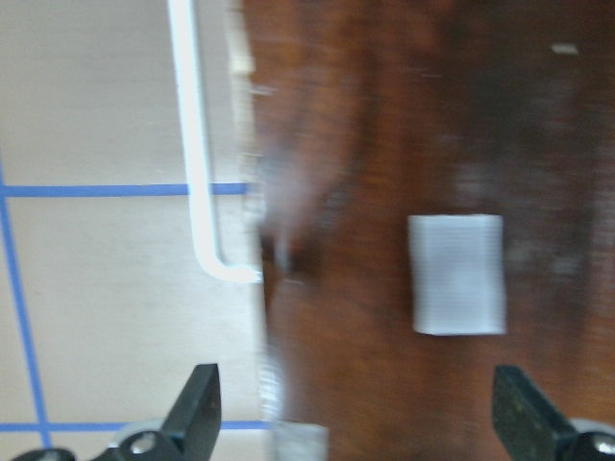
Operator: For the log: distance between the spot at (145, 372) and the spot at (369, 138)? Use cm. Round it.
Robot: The real-world distance between the spot at (145, 372) and the spot at (369, 138) is approximately 36 cm.
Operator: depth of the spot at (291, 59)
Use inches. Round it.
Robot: The distance from the camera to the spot at (291, 59) is 7 in.
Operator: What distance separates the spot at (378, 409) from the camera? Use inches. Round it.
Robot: Measured from the camera, the spot at (378, 409) is 8 in away.
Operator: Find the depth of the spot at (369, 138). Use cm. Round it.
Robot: The depth of the spot at (369, 138) is 19 cm.
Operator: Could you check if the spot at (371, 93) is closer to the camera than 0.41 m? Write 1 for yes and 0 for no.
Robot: 1
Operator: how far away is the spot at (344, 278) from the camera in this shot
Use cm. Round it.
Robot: The range from the camera to the spot at (344, 278) is 20 cm.
